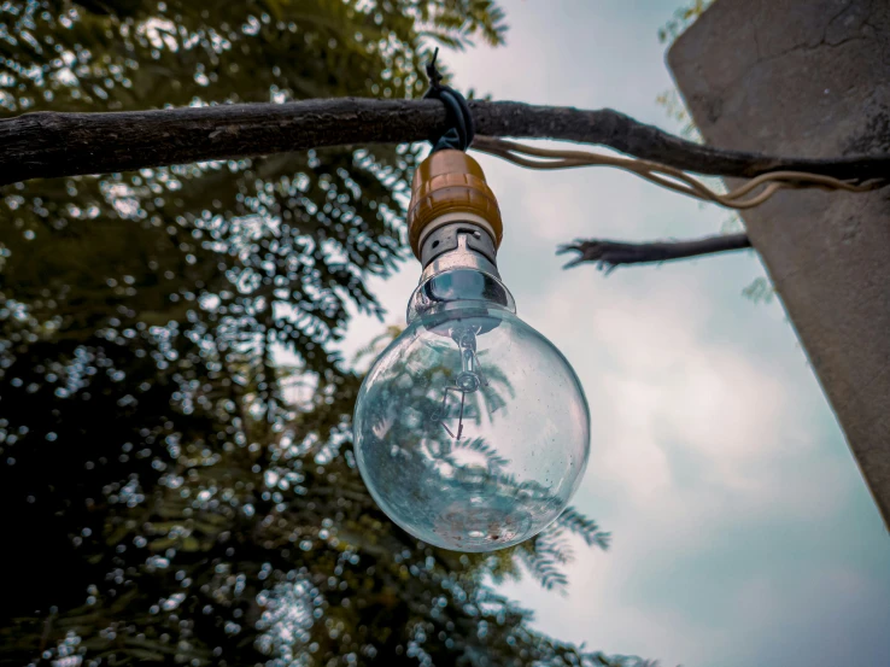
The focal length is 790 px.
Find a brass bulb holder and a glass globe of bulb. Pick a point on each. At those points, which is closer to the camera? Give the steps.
Brass bulb holder: at (451, 198), depth ≈ 23.8 cm
Glass globe of bulb: at (472, 419), depth ≈ 21.0 cm
Comparison: 21.0 < 23.8
Closer: glass globe of bulb
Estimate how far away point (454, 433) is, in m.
0.209
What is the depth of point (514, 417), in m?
0.208
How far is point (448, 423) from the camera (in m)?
0.210
